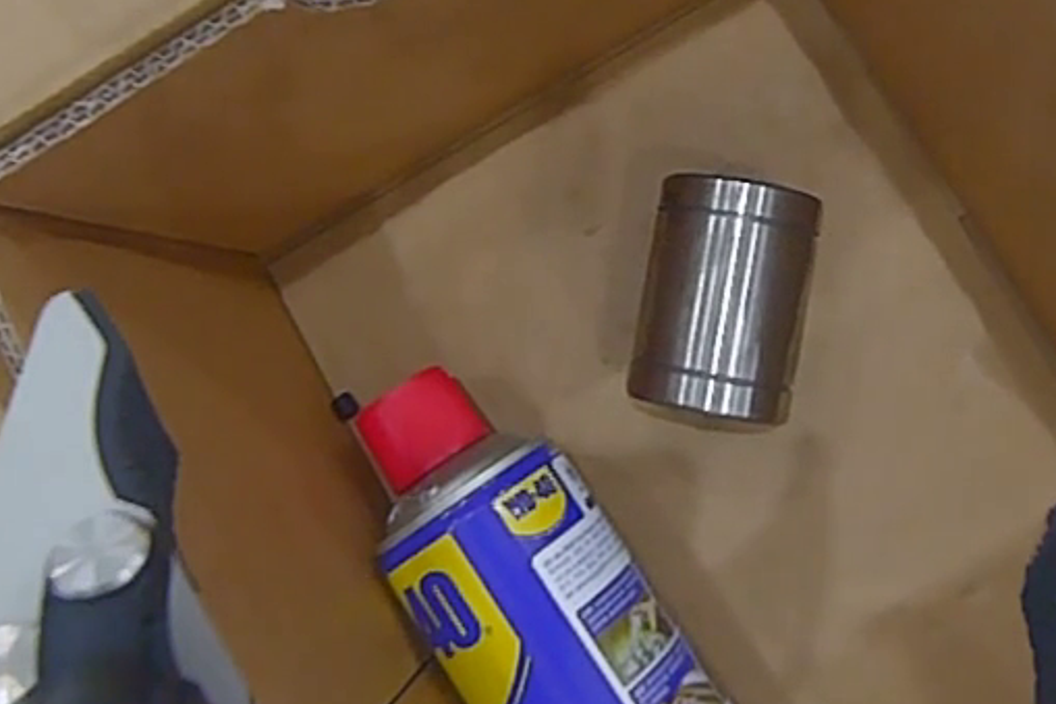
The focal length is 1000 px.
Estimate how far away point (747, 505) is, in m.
0.331
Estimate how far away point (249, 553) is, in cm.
23.0
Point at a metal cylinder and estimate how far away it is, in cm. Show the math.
Pixel: (725, 302)
Endpoints: (703, 427), (744, 177)
Apparent span = sqrt((744 - 703)^2 + (427 - 177)^2) = 253 px
Actual span: about 7.4 cm
Distance from the camera = focal length * actual span / apparent span = 1000 * 7.4 / 253 = 29.2 cm
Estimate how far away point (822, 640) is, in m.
0.325
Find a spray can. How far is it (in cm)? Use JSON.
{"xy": [581, 665], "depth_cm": 26.9}
